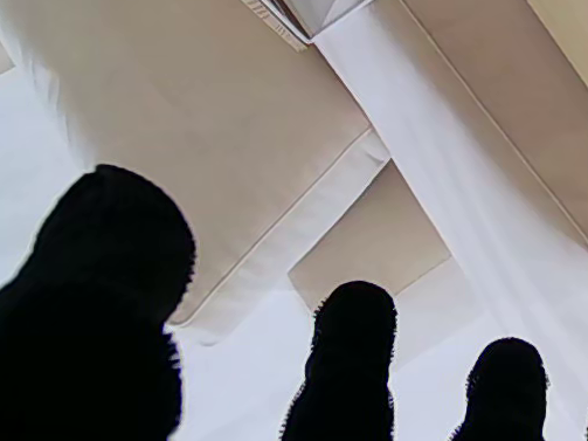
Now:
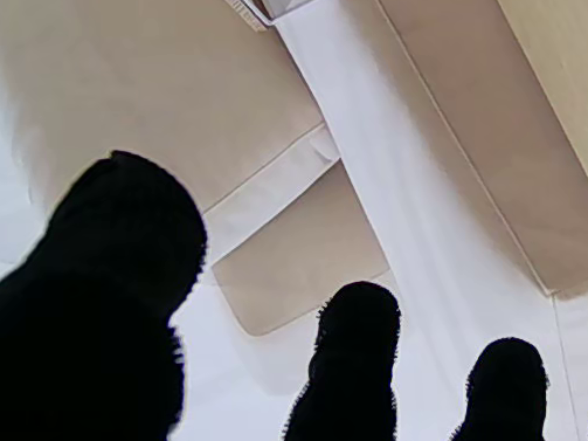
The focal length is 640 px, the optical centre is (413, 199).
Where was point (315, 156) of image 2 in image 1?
[367, 159]
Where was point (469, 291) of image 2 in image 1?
[528, 267]
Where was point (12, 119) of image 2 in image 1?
[88, 162]
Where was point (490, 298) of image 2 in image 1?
[549, 271]
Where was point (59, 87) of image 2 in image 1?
[125, 126]
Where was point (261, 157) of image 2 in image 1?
[316, 167]
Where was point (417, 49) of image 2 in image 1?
[450, 45]
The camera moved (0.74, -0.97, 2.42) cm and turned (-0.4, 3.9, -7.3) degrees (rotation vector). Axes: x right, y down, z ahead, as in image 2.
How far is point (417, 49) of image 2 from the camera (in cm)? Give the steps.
Match in image 1: (450, 45)
Lens distortion: small
Corrected for the turn = (450, 45) rotated by (0.4, -3.9, 7.3) degrees = (426, 44)
Disparity in x = 426 - 417 = 9 px, too small to triangulate
Depth by eye ~ 48.1 cm
